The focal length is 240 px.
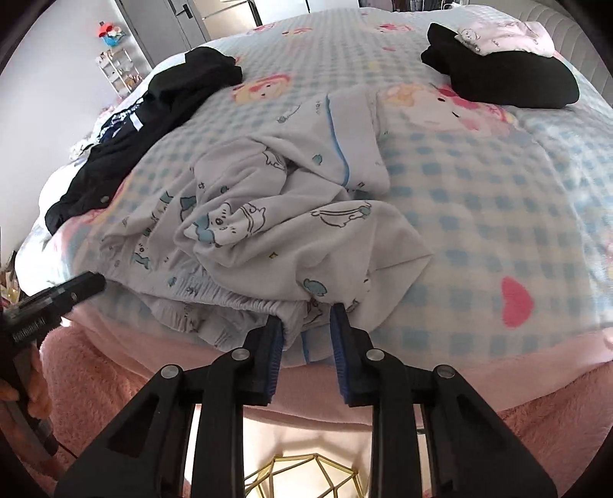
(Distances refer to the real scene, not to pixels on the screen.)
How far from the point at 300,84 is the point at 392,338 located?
383 millimetres

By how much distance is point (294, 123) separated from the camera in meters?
0.175

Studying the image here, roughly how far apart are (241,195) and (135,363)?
0.717 ft

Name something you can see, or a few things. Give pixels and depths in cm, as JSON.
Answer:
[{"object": "bed", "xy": [498, 184], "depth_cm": 14.7}, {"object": "white printed pyjama bottoms", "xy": [276, 215], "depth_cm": 11.7}]

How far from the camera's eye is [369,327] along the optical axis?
0.128 metres

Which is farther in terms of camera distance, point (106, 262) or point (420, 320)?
point (106, 262)

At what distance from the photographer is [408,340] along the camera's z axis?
0.124 metres

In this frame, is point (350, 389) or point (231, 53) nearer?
point (350, 389)

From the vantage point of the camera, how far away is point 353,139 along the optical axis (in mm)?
163

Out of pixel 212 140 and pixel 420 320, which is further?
pixel 212 140

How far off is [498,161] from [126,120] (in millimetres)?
692

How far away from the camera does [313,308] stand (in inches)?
4.79

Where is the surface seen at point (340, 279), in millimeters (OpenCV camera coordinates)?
(17, 14, 114)

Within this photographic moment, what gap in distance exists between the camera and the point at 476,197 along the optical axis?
5.88 inches

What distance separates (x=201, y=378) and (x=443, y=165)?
223 millimetres

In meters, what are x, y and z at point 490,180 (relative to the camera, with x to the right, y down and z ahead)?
(0.162, -0.061, 0.152)

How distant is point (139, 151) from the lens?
0.312 m

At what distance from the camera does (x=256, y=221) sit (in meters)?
0.112
